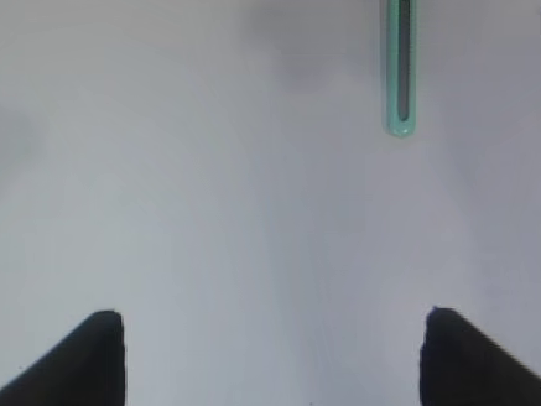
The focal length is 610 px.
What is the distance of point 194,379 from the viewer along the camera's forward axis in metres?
0.343

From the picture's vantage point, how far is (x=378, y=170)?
35.2 cm

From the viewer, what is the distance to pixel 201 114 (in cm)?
33.9

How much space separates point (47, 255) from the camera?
332 millimetres

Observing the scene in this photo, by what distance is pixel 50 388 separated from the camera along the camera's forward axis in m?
0.088

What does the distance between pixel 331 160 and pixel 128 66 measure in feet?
0.410

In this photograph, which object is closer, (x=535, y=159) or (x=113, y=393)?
(x=113, y=393)

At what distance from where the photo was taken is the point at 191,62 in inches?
13.29

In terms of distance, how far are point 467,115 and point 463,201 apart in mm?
50

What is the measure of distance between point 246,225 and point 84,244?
0.090 metres

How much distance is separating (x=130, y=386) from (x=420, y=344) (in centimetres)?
16.7

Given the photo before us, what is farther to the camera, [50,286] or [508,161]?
[508,161]

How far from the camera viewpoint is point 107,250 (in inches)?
13.20

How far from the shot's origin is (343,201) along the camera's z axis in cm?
35.0

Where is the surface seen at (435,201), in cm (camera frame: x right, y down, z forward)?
(9.6, -0.1, 35.6)

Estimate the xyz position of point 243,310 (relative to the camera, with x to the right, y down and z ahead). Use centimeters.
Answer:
(-1.5, 6.1, 34.5)

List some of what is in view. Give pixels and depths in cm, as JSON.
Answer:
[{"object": "green knife", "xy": [400, 40], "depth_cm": 34.4}]
